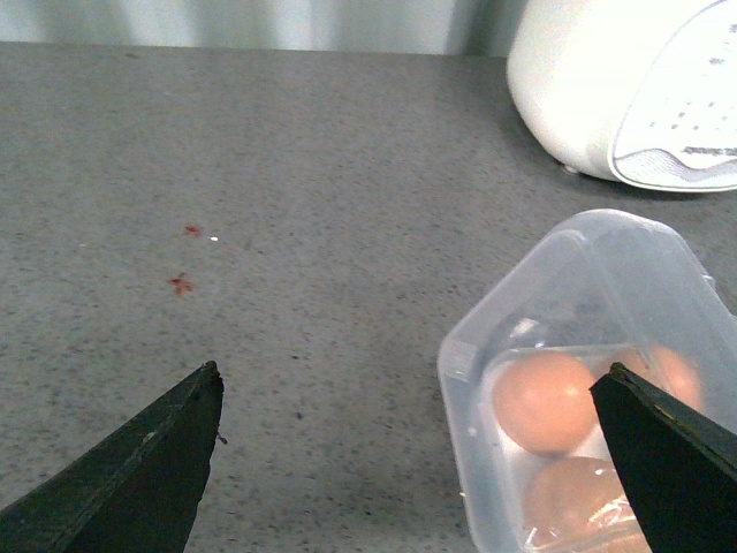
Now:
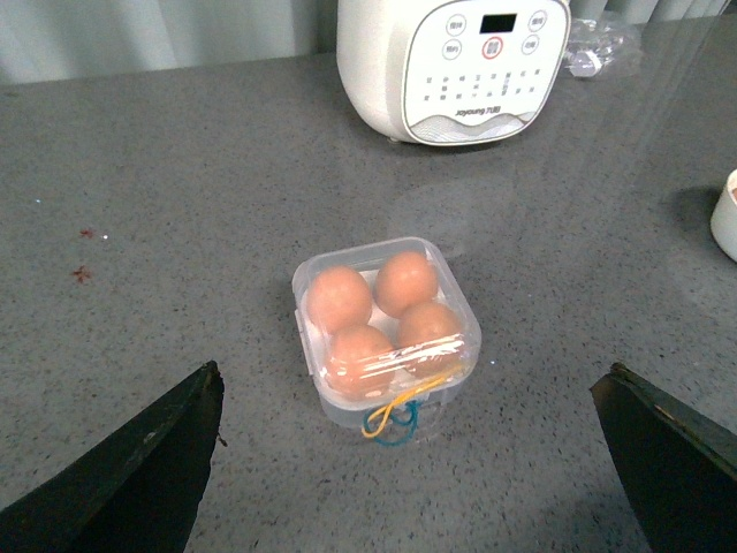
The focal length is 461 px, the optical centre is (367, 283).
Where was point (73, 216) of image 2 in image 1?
[179, 205]
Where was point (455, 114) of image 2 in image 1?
[680, 151]
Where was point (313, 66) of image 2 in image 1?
[465, 69]
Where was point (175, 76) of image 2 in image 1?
[308, 59]
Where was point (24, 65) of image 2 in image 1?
[152, 26]
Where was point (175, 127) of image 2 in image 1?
[305, 116]
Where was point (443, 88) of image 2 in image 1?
[681, 114]
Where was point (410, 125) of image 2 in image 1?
[617, 156]
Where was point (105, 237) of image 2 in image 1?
[214, 239]
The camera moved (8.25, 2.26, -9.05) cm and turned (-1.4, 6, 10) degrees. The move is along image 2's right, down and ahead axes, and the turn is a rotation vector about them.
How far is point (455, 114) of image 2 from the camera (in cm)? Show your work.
In image 1: (680, 151)
Lens distortion: small
Corrected for the turn = (680, 151) rotated by (1.4, -6, -10) degrees = (590, 101)
Shift in x = 590 - 455 = 135 px
Pixels from centre = 590 - 367 = 223 px
Depth = (focal length * move right - pixels from centre * move ahead) / shift = (461 * 8.25 - 223 * (-9.05)) / 135 = (3803.25 - (-2018.15)) / 135 = 5821.4 / 135 = 43.1 cm
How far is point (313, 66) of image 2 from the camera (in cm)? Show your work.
In image 1: (465, 69)
Lens distortion: small
Corrected for the turn = (465, 69) rotated by (1.4, -6, -10) degrees = (377, 48)
Shift in x = 377 - 313 = 64 px
Pixels from centre = 377 - 367 = 10 px
Depth = (focal length * move right - pixels from centre * move ahead) / shift = (461 * 8.25 - 10 * (-9.05)) / 64 = (3803.25 - (-90.5)) / 64 = 3893.75 / 64 = 60.8 cm
